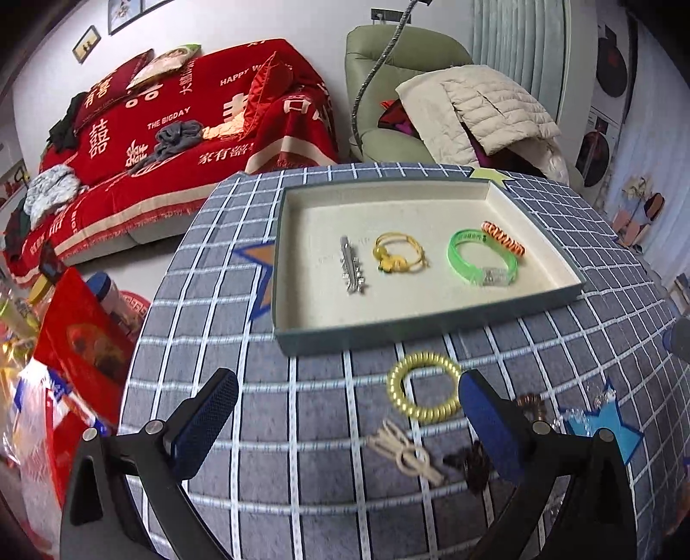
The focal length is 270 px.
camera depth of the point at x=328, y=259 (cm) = 25.4
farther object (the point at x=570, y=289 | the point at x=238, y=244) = point at x=238, y=244
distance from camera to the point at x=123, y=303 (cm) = 39.8
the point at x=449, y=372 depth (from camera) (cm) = 17.3
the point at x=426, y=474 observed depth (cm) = 13.0
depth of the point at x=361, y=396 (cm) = 16.9
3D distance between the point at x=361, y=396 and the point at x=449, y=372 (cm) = 6.4
